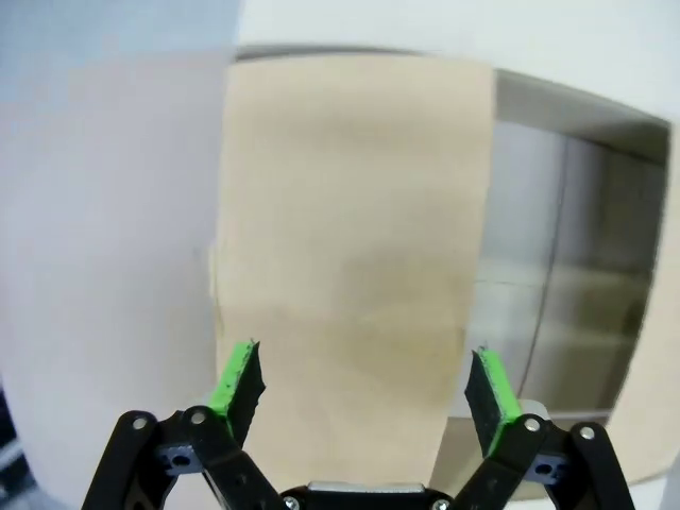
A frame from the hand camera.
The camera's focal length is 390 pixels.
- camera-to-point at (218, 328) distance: 19.5 cm
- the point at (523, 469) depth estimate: 7.8 cm
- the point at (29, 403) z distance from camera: 36.3 cm
